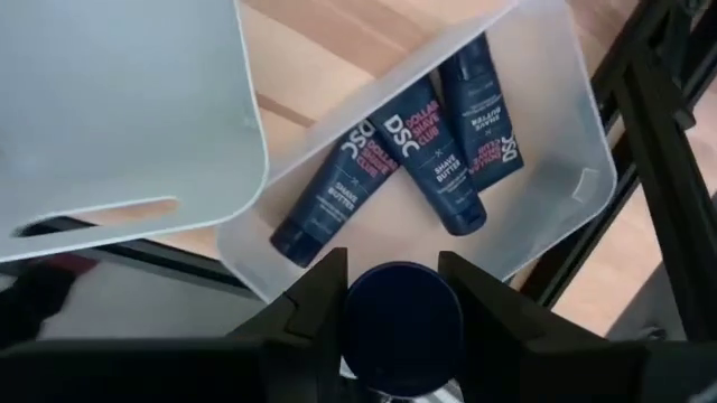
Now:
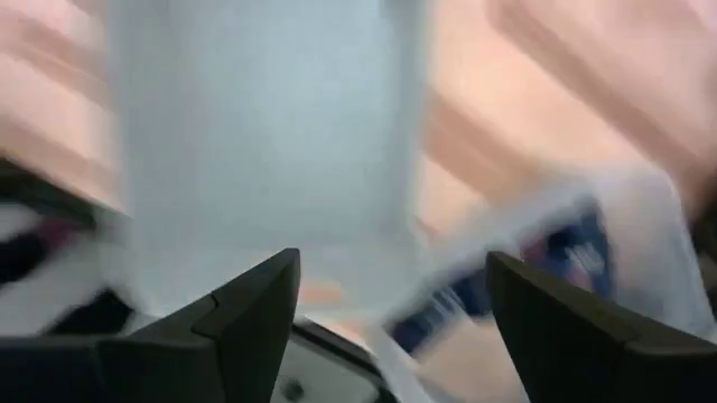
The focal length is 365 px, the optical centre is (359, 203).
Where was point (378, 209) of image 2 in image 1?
[235, 101]
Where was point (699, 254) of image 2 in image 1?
[607, 108]
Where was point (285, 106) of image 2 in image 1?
out of view
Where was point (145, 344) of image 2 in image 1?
on the gripper
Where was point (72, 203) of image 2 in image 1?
out of view
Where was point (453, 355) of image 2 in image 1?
[363, 259]
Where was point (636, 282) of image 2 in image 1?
[545, 148]
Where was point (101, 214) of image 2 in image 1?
out of view
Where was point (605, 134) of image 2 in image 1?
out of view
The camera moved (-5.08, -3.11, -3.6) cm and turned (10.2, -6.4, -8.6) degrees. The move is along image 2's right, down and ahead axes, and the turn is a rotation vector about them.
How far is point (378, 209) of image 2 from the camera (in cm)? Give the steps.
In image 1: (235, 101)
Lens distortion: small
Without the rotation = (235, 101) rotated by (-10.2, 6.4, 8.6) degrees = (293, 157)
Disparity in x = 293 - 378 = -85 px
Pixels from centre = 293 - 359 = -66 px
Depth = (focal length * move right - pixels from centre * move ahead) / disparity = (365 * (-5.08) - (-66) * (-3.6)) / (-85) = (-1854.2 - 237.6) / (-85) = -2091.8 / (-85) = 24.6 cm
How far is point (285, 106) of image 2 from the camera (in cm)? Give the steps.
In image 1: out of view, so can't triangulate
Depth by eye ≈ 22.6 cm
